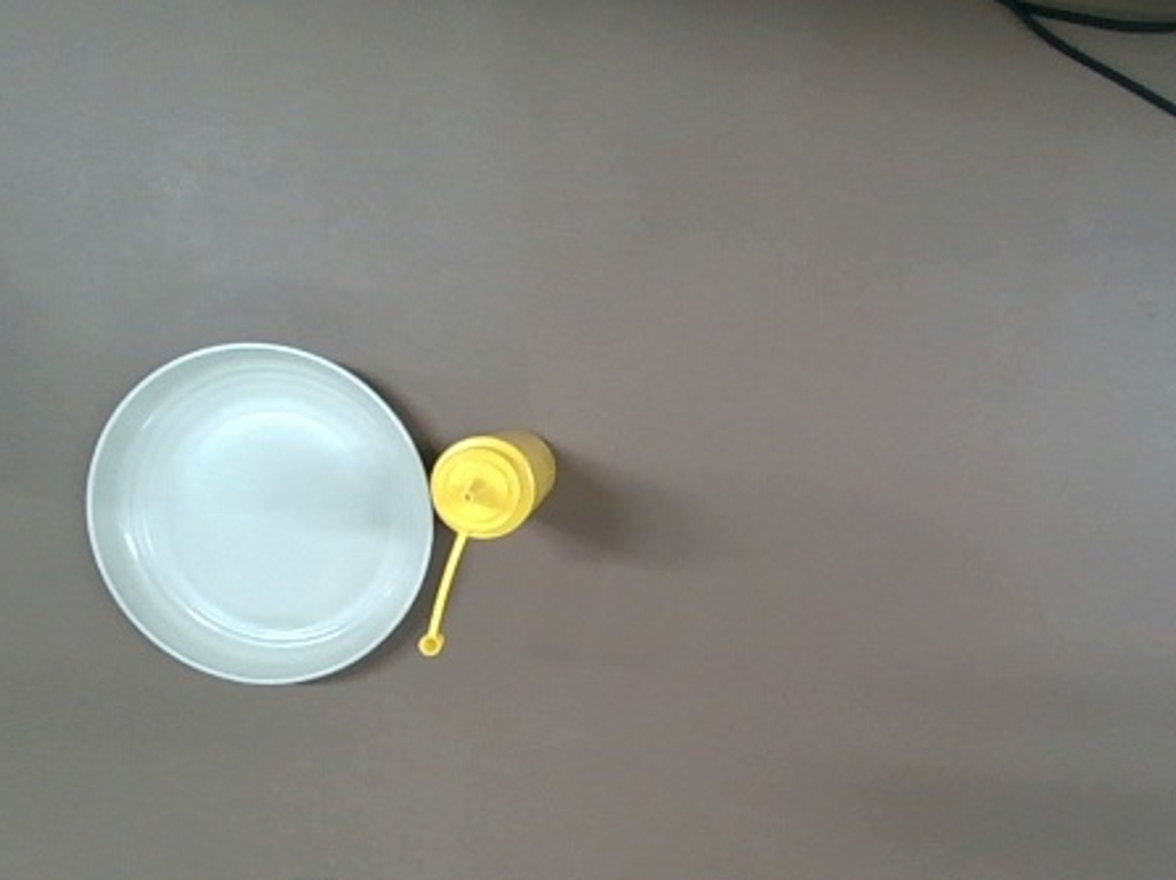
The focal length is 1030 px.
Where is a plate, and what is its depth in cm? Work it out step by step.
Position in the image: (260, 503)
Edge pixels: (260, 344), (260, 683)
Size in the image = 683 - 344 = 339 px
Real size: about 19.6 cm
Distance = focal length * real size / size in the image = 1030 * 19.6 / 339 = 59.6 cm
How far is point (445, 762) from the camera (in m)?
0.633
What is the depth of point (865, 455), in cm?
61.2
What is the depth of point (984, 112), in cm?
58.9
